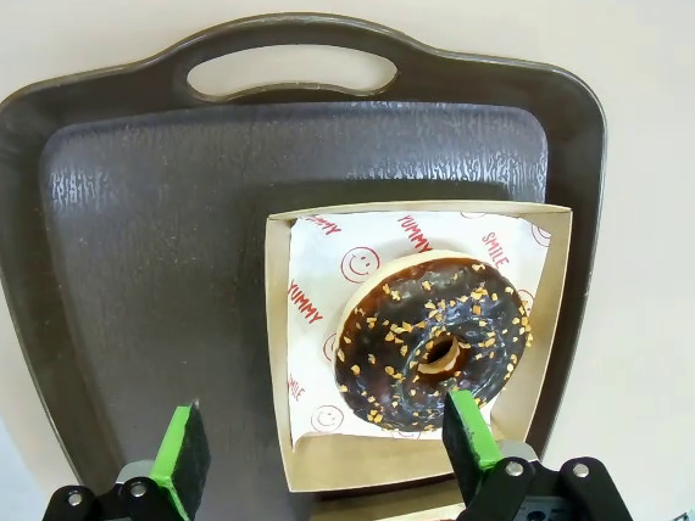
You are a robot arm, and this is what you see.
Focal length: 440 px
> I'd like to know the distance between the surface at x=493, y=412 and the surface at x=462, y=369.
5.8 centimeters
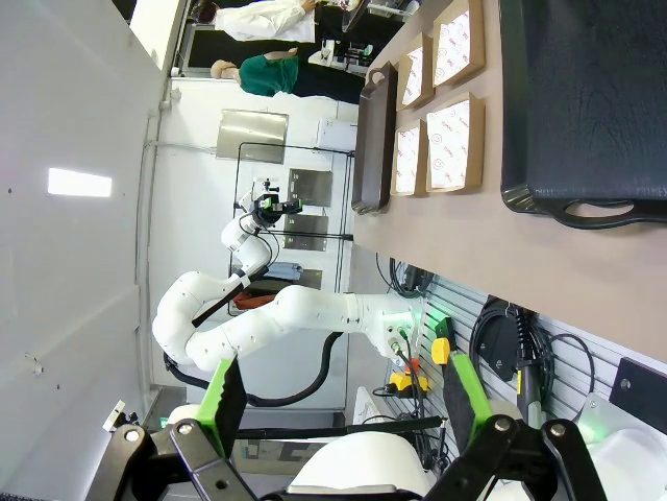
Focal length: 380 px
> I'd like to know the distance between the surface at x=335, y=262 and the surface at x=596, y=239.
414.1 centimeters
